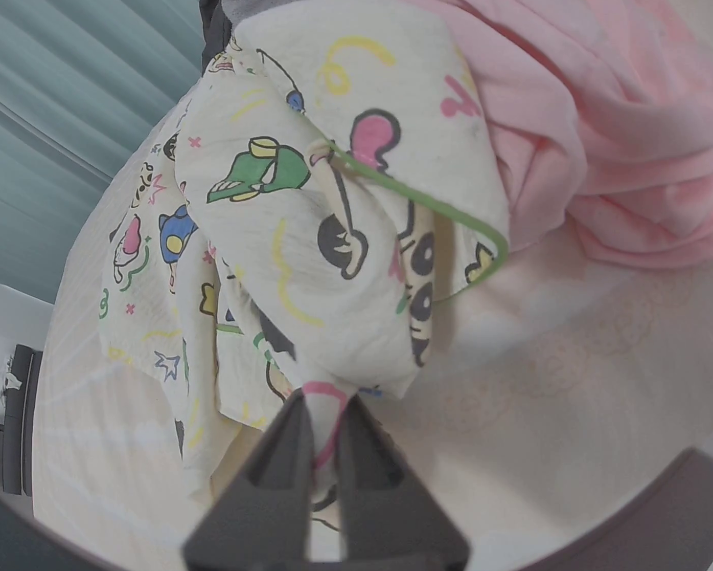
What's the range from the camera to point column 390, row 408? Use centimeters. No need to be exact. Its depth is about 10 centimeters.
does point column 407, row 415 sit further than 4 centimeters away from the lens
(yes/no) Yes
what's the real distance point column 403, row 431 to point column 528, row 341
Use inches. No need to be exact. I get 2 inches.
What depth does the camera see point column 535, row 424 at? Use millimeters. Its depth is about 77 millimeters.
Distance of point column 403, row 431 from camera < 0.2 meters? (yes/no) Yes
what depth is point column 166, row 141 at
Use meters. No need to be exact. Point column 166, row 141 sits about 0.16 meters away.
